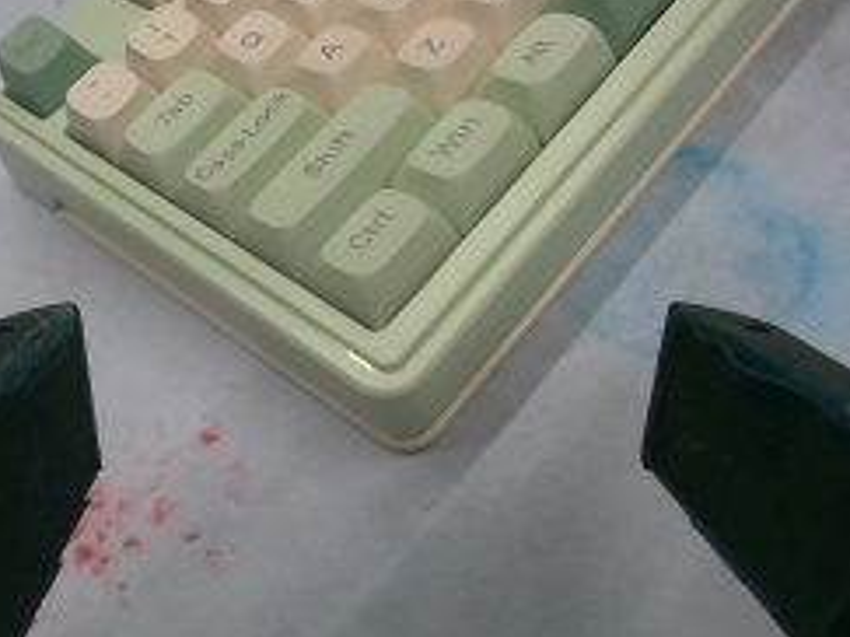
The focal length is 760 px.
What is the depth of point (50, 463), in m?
0.090
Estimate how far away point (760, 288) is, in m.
0.134
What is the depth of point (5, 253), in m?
0.202
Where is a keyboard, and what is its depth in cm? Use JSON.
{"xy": [355, 152], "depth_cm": 13.7}
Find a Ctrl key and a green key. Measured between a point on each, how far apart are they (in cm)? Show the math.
Ctrl key: pixel (390, 243), depth: about 12.6 cm
Green key: pixel (47, 61), depth: about 17.0 cm
Gap across the image: about 8.9 cm
Depth gap = 17.0 - 12.6 = 4.4 cm
Distance = sqrt(gap across the image^2 + depth gap^2) = sqrt(8.9^2 + 4.4^2) = 9.9 cm
